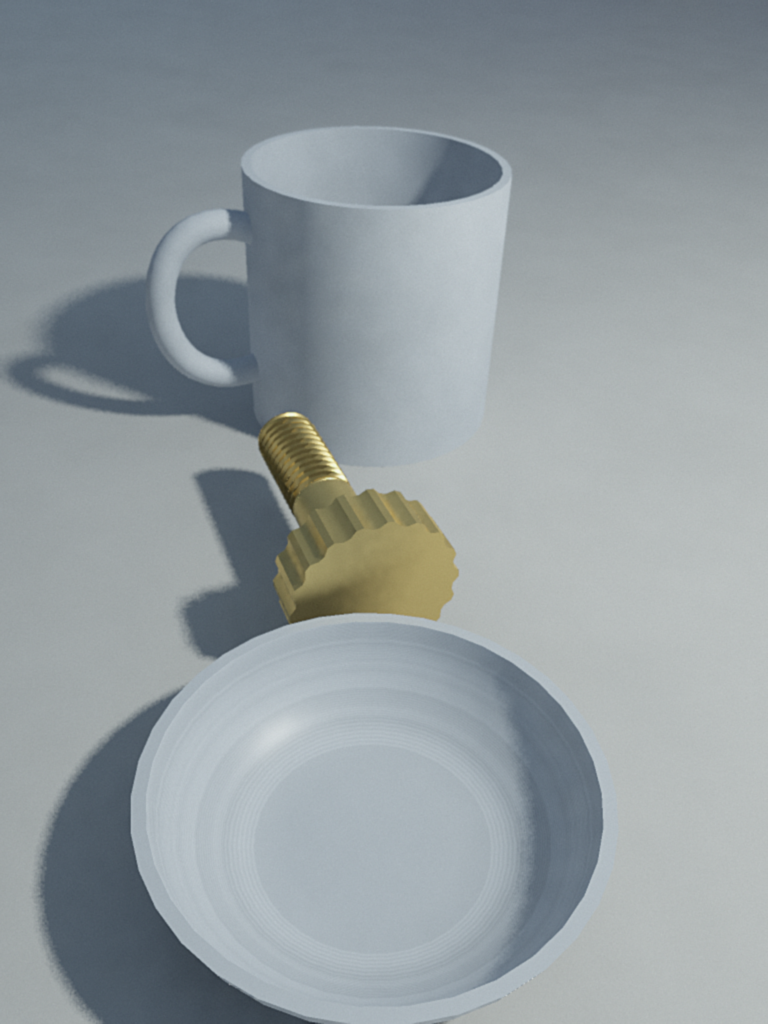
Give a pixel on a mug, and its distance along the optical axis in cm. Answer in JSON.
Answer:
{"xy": [357, 287], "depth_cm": 29.9}

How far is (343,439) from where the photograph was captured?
1.094 ft

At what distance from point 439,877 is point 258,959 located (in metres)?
0.04

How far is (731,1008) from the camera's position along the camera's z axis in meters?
0.19

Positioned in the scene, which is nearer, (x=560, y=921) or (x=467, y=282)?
(x=560, y=921)

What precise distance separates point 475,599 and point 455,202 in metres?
0.12

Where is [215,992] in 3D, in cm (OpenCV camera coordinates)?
(-3.4, 9.6, 18.8)

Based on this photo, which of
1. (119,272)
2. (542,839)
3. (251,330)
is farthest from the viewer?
(119,272)

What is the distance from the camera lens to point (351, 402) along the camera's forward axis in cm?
32.4

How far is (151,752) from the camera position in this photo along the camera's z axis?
202 millimetres

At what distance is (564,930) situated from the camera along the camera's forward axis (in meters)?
0.17

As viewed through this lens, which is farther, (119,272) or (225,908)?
(119,272)

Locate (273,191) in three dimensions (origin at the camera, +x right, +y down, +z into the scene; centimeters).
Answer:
(-3.4, -10.0, 29.3)

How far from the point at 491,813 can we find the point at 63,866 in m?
0.10

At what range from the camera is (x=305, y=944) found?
0.19m

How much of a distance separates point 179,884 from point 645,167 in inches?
23.39

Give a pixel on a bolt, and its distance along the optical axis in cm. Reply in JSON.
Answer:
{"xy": [350, 537], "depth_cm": 23.4}

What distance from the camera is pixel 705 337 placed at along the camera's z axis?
435mm

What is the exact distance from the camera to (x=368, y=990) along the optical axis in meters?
0.18
